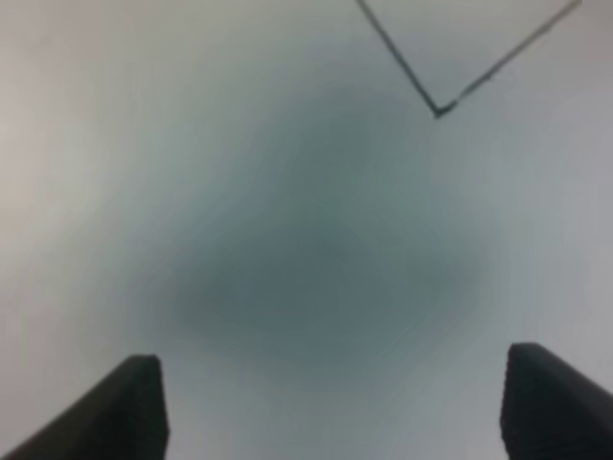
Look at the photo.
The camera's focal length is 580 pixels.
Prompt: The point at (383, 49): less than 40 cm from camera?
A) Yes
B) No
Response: A

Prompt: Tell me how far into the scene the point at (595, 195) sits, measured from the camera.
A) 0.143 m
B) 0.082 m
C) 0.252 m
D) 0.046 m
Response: C

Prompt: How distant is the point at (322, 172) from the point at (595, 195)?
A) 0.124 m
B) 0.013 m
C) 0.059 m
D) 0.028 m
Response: A

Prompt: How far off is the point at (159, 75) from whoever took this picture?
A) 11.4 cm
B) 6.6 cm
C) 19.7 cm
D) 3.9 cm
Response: C

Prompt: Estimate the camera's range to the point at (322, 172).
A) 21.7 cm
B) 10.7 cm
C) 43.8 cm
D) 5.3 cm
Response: A

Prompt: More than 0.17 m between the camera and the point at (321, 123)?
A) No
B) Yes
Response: B

